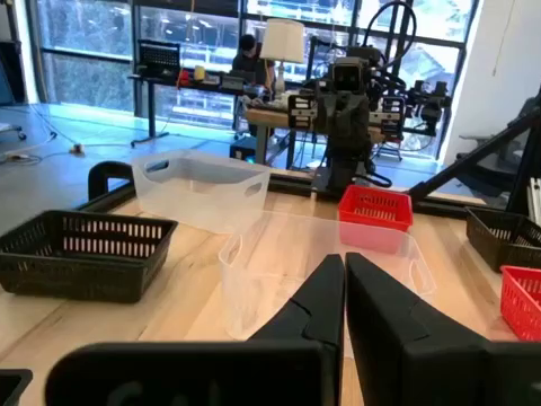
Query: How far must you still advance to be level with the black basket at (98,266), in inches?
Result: 8.1 in.
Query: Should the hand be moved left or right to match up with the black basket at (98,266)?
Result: Left.
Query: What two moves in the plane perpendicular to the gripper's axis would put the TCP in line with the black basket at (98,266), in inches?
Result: 8.2 in left, 4.5 in down.
